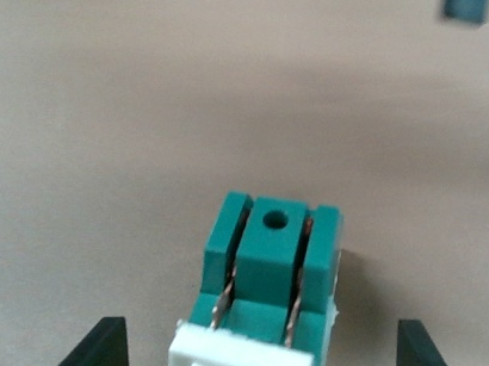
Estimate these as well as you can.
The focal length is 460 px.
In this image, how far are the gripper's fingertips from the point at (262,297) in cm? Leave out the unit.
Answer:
2.8
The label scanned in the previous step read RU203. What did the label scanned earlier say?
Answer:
The label scanned earlier read RU203.
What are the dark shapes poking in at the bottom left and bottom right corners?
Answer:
The gripper's finger tips
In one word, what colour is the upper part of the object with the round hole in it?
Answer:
Green
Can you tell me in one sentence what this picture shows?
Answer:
A green and white plastic part with metal strips in its slots sits on a plain greyish-beige surface, with dark gripper tips at the bottom edge and a blurry bluish object in the top right corner.
